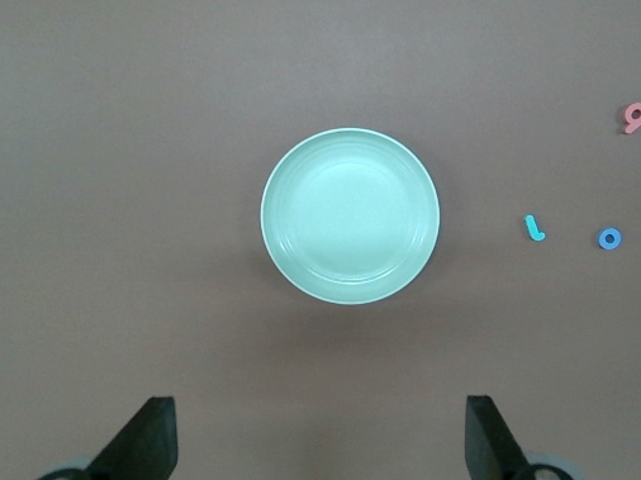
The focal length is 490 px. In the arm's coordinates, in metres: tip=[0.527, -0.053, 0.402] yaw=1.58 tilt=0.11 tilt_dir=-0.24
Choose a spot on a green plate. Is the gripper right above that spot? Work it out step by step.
Green plate: pixel (351, 205)
Where the gripper would land: (354, 206)
Error right in the image: about -0.003 m
Error up in the image: about 0.001 m
Image right, in the arm's axes = (cos(yaw), sin(yaw)) = (cos(1.58), sin(1.58)) = (-0.009, 1.000)
Image up, in the arm's axes = (-sin(yaw), cos(yaw)) = (-1.000, -0.009)
Move = error right * image right + error up * image up = -0.003 * (-0.009, 1.000) + 0.001 * (-1.000, -0.009) = (-0.001, -0.003) m
Goal = tip + move = (0.527, -0.053) + (-0.001, -0.003) = (0.526, -0.056) m
Length of the move = sqrt((-0.001)^2 + (-0.003)^2) = 0.003 m
Lined up (within 0.02 m)? 0.003 < 0.02, so yes
